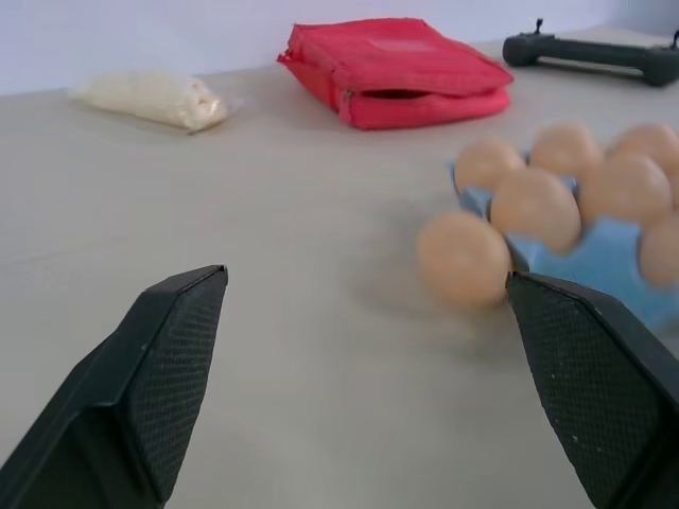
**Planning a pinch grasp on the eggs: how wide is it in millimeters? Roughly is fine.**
38 mm.

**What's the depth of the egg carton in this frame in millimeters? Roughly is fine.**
176 mm.

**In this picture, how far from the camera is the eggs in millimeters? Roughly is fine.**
173 mm.

